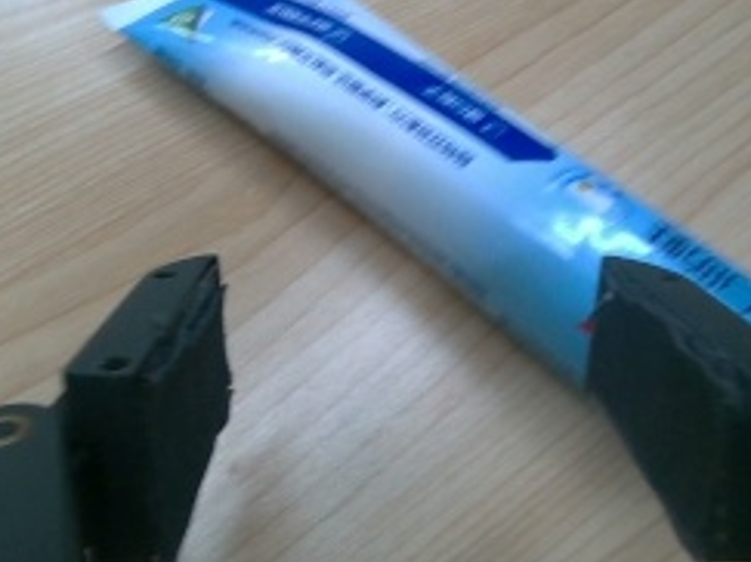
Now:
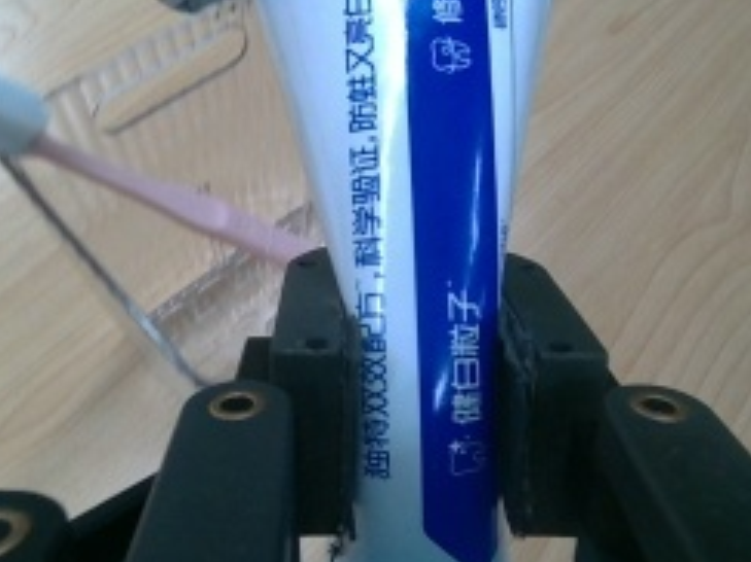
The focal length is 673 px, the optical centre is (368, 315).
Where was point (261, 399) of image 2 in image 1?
on the gripper
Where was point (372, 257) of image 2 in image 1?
moved
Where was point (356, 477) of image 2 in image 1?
on the gripper
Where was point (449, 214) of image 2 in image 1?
moved
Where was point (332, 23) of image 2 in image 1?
moved
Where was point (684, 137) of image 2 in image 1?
out of view
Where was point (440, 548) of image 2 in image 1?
moved
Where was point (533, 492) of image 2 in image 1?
on the gripper
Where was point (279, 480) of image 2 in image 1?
on the gripper
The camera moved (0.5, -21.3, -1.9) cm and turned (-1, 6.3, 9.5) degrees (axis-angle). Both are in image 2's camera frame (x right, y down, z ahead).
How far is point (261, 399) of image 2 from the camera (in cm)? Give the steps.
In image 1: it moves with the camera, so can't triangulate
Depth ≈ 7.7 cm
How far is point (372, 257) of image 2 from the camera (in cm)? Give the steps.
In image 1: it moved, so can't triangulate
Depth ≈ 8.8 cm
